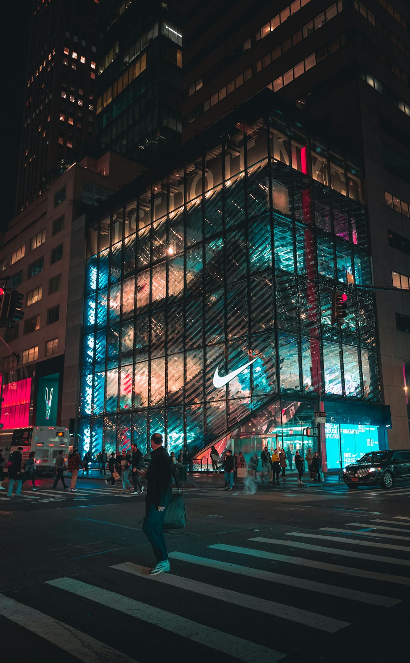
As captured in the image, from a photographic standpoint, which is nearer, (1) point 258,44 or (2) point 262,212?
(2) point 262,212

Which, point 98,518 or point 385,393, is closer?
point 98,518

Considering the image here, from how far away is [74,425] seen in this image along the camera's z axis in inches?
1772

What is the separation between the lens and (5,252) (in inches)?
2862

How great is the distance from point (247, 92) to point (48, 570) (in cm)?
5270

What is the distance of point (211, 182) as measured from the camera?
40000mm

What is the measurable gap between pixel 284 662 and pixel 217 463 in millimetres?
30177

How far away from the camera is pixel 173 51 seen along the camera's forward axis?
71.1m

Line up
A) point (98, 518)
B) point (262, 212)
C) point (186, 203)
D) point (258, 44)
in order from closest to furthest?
point (98, 518)
point (262, 212)
point (186, 203)
point (258, 44)

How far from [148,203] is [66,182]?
1726 cm

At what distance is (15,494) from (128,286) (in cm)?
2921

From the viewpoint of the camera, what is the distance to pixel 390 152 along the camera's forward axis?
45.7 meters

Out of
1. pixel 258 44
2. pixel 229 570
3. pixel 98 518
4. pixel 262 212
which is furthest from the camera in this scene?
pixel 258 44

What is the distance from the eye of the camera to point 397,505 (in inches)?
581

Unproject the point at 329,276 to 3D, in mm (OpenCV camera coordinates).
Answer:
(9305, -4064, 36844)

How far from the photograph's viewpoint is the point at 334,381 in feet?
117

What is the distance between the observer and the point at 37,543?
9242 millimetres

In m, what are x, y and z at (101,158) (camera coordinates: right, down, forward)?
(-13.11, -21.86, 62.59)

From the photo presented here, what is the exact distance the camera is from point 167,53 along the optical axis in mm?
70625

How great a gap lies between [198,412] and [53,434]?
11560 mm

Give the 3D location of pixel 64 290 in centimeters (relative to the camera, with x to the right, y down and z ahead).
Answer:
(-1569, -461, 5506)

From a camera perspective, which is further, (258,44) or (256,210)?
(258,44)

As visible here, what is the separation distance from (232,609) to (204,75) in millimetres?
61699
